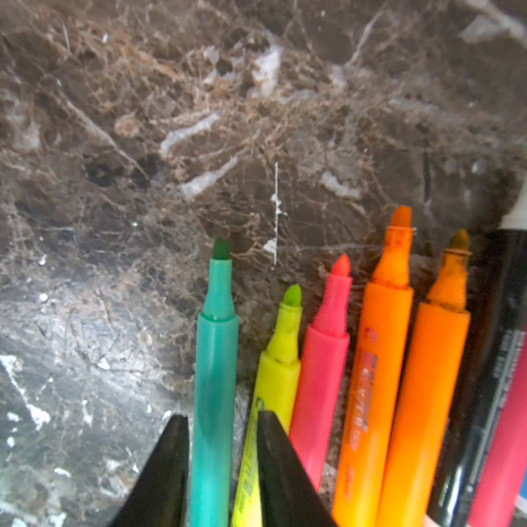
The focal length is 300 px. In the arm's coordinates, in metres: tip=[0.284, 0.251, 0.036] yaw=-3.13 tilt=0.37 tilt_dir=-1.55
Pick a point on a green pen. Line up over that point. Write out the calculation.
Green pen: at (215, 346)
Spot straight below the gripper: (223, 416)
Offset right in the picture ≈ -0.003 m
Offset up in the picture ≈ 0.023 m
Picture right, in the arm's axes = (cos(yaw), sin(yaw)) = (cos(-3.13), sin(-3.13)) = (-1.000, -0.012)
Picture up, in the arm's axes = (-sin(yaw), cos(yaw)) = (0.012, -1.000)
Move = offset right × picture right + offset up × picture up = -0.003 × (-1.000, -0.012) + 0.023 × (0.012, -1.000) = (0.003, -0.023) m
Target = tip + move = (0.284, 0.251) + (0.003, -0.023) = (0.287, 0.228) m
Distance to move = √(0.003² + (-0.023)²) = 0.023 m
Already lined up (within 0.02 m)? 0.023 ≥ 0.02, so no
